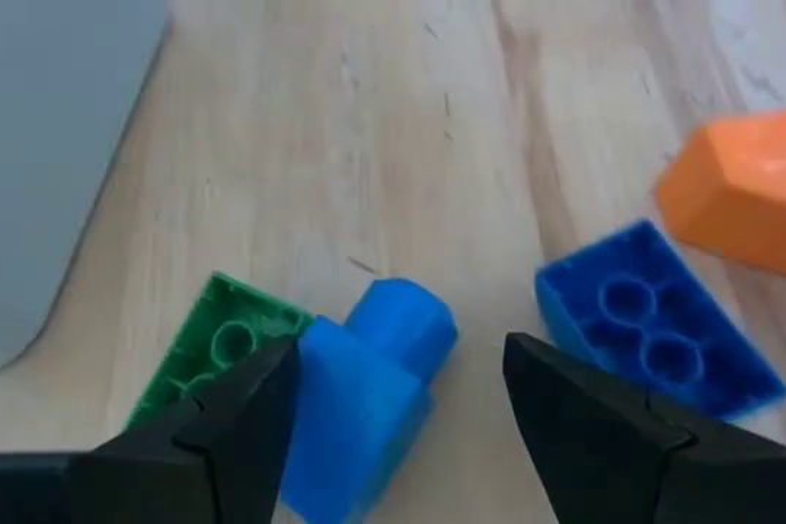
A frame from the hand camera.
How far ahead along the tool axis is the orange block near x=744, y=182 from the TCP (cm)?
Roughly 1.3 centimetres.
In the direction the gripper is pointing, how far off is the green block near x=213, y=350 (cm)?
It's 1.6 centimetres.
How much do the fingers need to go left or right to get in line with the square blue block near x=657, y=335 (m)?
Close to 0.062 metres to the right.
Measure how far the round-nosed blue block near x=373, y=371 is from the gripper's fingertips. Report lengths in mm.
Distance is 8 millimetres.
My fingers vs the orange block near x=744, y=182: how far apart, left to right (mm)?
81 millimetres to the right or so.
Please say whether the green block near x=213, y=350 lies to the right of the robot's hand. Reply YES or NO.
NO.
